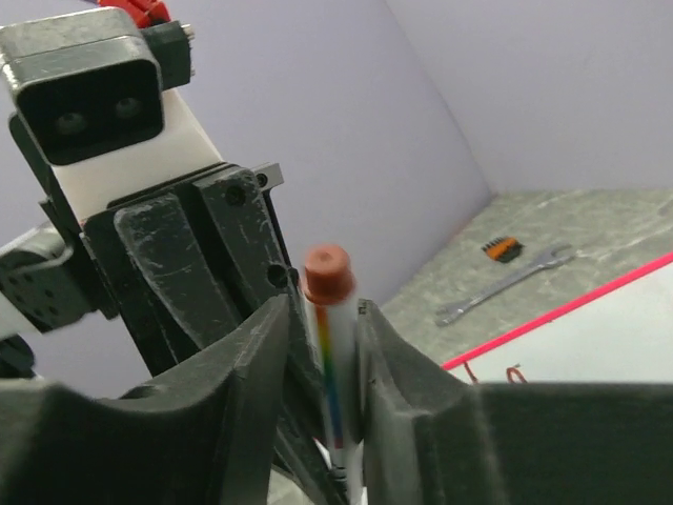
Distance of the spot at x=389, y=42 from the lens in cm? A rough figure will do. roughly 85 centimeters
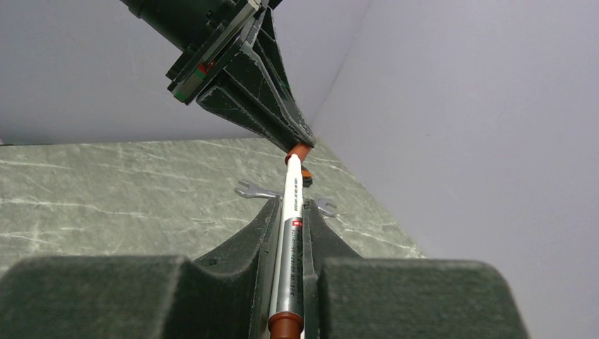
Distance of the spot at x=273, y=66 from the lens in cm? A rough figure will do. roughly 23 centimeters
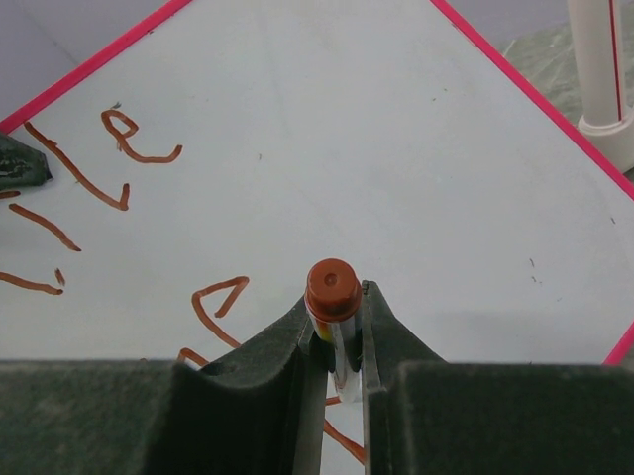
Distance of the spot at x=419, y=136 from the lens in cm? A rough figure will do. roughly 21 centimeters
